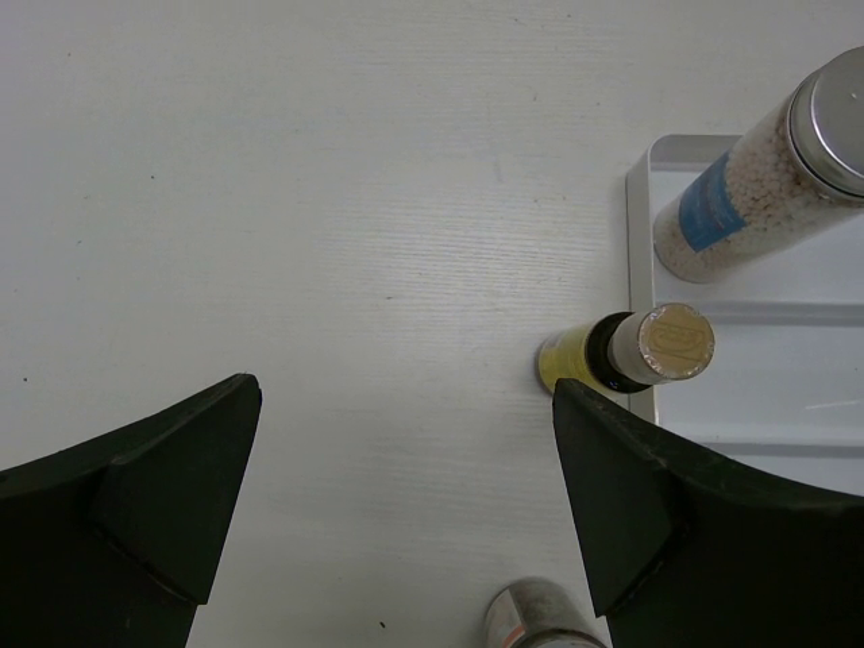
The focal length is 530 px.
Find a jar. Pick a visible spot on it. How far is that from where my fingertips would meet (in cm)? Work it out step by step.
Where the fingertips would meet: pixel (402, 389), depth ≈ 14.9 cm
Jar: pixel (787, 182), depth ≈ 21.7 cm
Ahead = object depth - fingertip depth = 21.7 - 14.9 = 6.8 cm
Right of the fingertips ≈ 15.7 cm
Down from the fingertips ≈ -7.7 cm
Straight-line distance = √(ahead² + right² + down²) = √(6.8² + 15.7² + (-7.7)²) = 18.8 cm
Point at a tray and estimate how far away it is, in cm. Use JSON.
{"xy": [775, 404], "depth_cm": 32.6}
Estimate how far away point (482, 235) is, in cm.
35.0
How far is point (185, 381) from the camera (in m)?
0.34
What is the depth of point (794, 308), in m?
0.33
